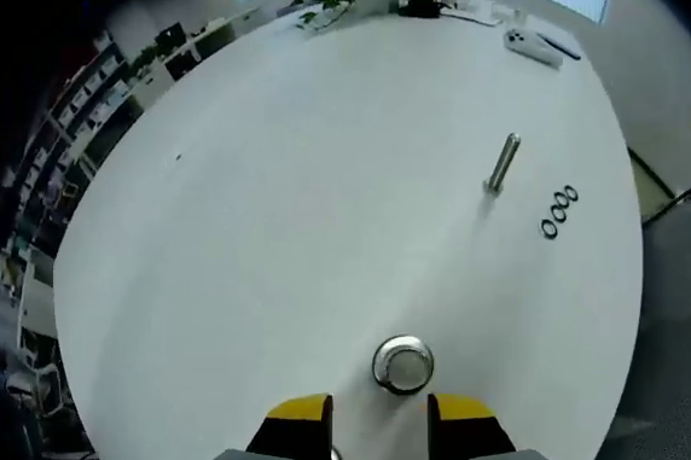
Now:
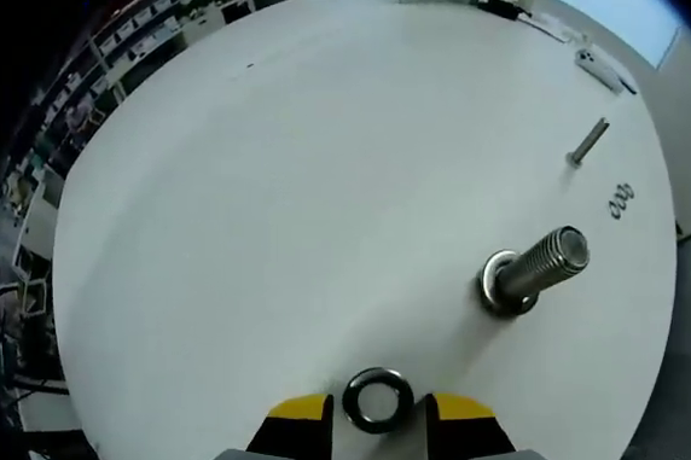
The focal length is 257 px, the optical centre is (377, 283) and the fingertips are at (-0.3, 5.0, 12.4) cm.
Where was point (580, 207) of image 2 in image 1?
[504, 240]
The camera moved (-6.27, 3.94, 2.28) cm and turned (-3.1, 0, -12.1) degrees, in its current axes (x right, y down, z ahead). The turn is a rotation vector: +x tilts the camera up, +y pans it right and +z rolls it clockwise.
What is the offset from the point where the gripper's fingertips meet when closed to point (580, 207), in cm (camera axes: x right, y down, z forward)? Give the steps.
In image 1: (504, 240)
Lens distortion: too large to triangulate
Depth ≈ 15.8 cm
Right of the camera ≈ 17.1 cm
Down from the camera ≈ -6.4 cm
Offset = (right, down, depth) - fingertips = (17.1, -6.4, 15.8) - (-0.3, 5.0, 12.4) = (17.4, -11.4, 3.4) cm
Between the fingers? no
